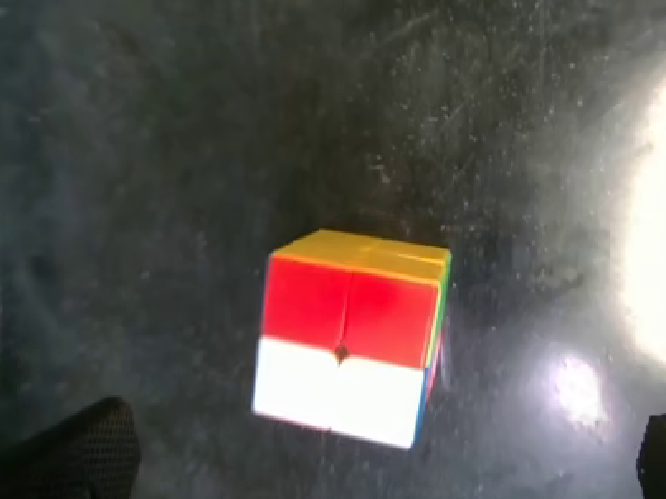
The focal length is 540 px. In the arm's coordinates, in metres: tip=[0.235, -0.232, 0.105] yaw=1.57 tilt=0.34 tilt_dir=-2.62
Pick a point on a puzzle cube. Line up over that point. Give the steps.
Puzzle cube: at (356, 286)
Going straight down, the gripper lands at: (435, 313)
Offset right in the picture ≈ -0.024 m
Offset up in the picture ≈ 0.007 m
Picture right, in the arm's axes = (cos(yaw), sin(yaw)) = (cos(1.57), sin(1.57)) = (0.001, 1.000)
Picture up, in the arm's axes = (-sin(yaw), cos(yaw)) = (-1.000, 0.001)
Move = offset right × picture right + offset up × picture up = -0.024 × (0.001, 1.000) + 0.007 × (-1.000, 0.001) = (-0.007, -0.024) m
New position = tip + move = (0.235, -0.232) + (-0.007, -0.024) = (0.228, -0.256) m
Distance to move = √((-0.007)² + (-0.024)²) = 0.025 m
Already lined up (within 0.02 m)? 0.025 ≥ 0.02, so no
